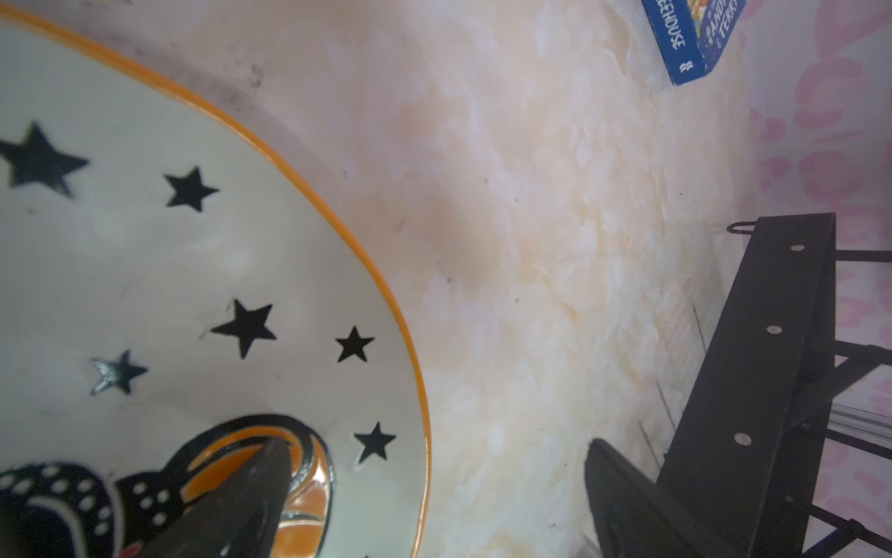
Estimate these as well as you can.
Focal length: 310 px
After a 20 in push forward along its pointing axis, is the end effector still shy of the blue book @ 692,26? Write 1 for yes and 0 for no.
0
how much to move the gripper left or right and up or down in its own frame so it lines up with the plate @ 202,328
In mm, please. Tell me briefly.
Move 62 mm left and 38 mm up.
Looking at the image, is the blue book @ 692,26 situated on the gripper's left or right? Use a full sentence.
To bring the tool in line with the blue book @ 692,26, nudge it right.
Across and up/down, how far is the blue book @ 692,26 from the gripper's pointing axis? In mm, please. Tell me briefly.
Move 181 mm right and 137 mm up.
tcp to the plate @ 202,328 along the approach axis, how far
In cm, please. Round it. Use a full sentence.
The fingertips would draw level with the plate @ 202,328 after a forward move of 1 cm.
